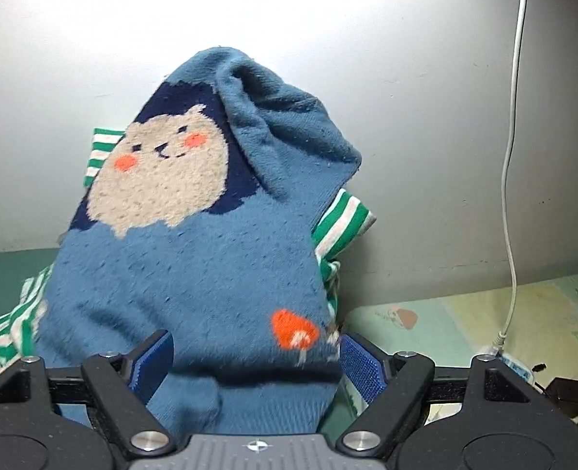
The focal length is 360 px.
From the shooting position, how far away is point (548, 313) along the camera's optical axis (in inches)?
19.05

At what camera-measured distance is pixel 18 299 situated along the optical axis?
0.269 m

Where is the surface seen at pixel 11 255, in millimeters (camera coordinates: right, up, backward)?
(-320, -22, -325)

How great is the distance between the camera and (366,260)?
55.9 centimetres

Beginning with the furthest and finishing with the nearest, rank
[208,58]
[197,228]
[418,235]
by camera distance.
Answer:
[418,235] > [208,58] > [197,228]

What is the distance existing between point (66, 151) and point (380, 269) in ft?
1.636

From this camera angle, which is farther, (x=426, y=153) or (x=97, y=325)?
(x=426, y=153)

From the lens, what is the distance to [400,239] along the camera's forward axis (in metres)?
0.551

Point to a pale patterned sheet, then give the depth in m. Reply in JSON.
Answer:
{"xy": [497, 318], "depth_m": 0.468}

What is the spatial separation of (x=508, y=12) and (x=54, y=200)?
0.707 m

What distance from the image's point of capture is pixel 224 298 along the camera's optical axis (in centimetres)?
21.0

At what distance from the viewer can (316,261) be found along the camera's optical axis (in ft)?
0.797

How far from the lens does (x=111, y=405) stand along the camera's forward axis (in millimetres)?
62

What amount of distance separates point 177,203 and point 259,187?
0.062 metres

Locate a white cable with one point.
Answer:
(505,174)

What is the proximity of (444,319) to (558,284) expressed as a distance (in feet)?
1.056

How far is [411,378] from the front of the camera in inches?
3.13

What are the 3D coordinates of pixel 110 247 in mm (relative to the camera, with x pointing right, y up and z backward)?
(-120, -8, -221)

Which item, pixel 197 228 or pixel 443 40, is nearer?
pixel 197 228
